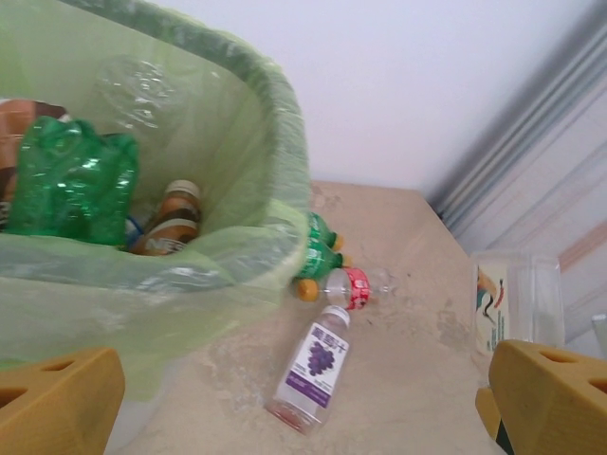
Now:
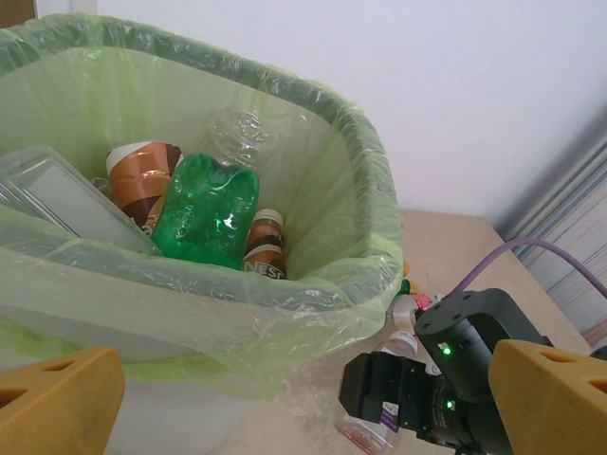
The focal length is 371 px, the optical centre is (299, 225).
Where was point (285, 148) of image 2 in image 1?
[197, 109]
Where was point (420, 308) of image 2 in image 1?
[352, 281]
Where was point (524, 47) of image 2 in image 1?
[455, 17]
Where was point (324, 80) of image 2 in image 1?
[252, 41]
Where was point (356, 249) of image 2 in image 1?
[253, 218]
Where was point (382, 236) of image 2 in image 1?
[285, 203]
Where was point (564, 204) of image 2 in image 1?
[491, 177]
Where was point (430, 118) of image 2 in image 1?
[364, 87]
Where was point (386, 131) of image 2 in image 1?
[320, 100]
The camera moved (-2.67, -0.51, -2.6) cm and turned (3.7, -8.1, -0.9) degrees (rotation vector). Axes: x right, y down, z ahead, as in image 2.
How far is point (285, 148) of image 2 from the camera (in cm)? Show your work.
In image 1: (197, 109)
Lens distortion: small
Without the rotation = (197, 109) rotated by (-3.7, 8.1, 0.9) degrees = (254, 137)
Disparity in x = 254 - 285 = -31 px
Pixels from centre = 254 - 299 = -45 px
Depth = (focal length * move right - pixels from centre * move ahead) / disparity = (371 * (-2.67) - (-45) * (-2.6)) / (-31) = (-990.57 - 117) / (-31) = -1107.57 / (-31) = 35.7 cm
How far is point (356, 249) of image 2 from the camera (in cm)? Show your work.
In image 1: (253, 218)
Lens distortion: small
Without the rotation = (253, 218) rotated by (-3.7, 8.1, 0.9) degrees = (306, 242)
Disparity in x = 306 - 356 = -50 px
Pixels from centre = 306 - 299 = 7 px
Depth = (focal length * move right - pixels from centre * move ahead) / disparity = (371 * (-2.67) - 7 * (-2.6)) / (-50) = (-990.57 - (-18.2)) / (-50) = -972.37 / (-50) = 19.4 cm
